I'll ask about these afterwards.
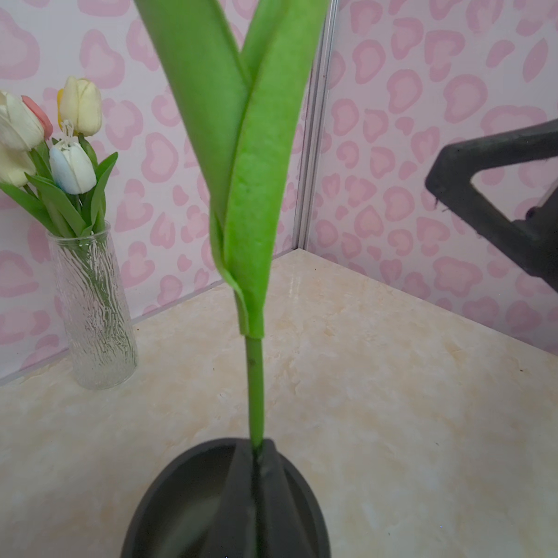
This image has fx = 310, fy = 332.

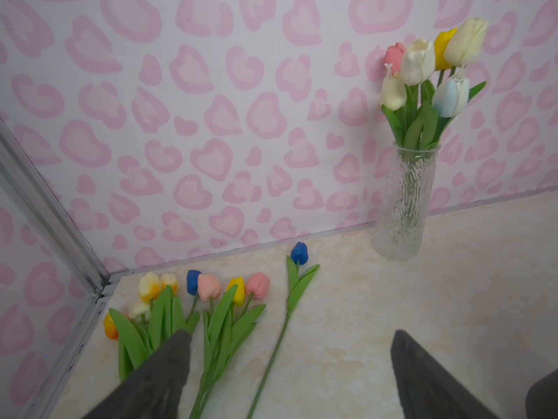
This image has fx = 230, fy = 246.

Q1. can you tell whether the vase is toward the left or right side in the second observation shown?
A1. Right.

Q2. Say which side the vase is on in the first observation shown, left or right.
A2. Left.

